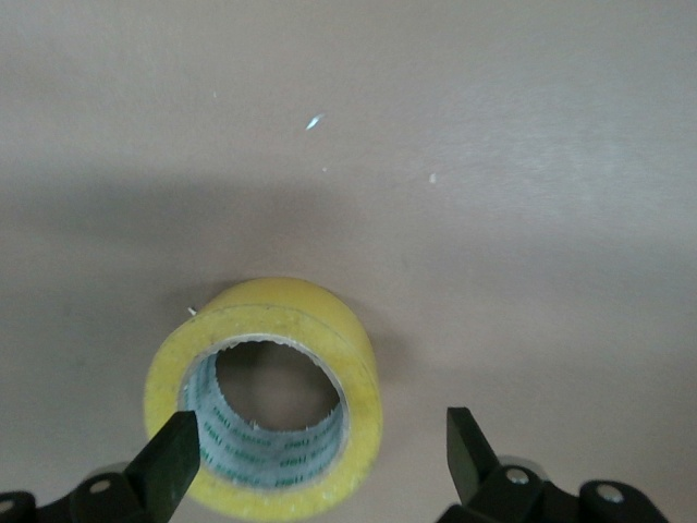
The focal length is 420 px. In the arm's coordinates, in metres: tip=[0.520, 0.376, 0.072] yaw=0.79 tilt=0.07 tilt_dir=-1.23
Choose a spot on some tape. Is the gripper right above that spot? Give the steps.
Tape: pixel (322, 474)
Going straight down, the gripper lands at: (332, 358)
Gap right in the picture ≈ -0.002 m
Gap up in the picture ≈ -0.036 m
Picture right, in the arm's axes = (cos(yaw), sin(yaw)) = (cos(0.79), sin(0.79)) = (0.704, 0.710)
Picture up, in the arm's axes = (-sin(yaw), cos(yaw)) = (-0.710, 0.704)
Move = gap right × picture right + gap up × picture up = -0.002 × (0.704, 0.710) + (-0.036) × (-0.710, 0.704) = (0.024, -0.027) m
New position = tip + move = (0.520, 0.376) + (0.024, -0.027) = (0.544, 0.349) m
Length of the move = √(0.024² + (-0.027)²) = 0.036 m
Lined up (within 0.02 m)? 0.036 ≥ 0.02, so no
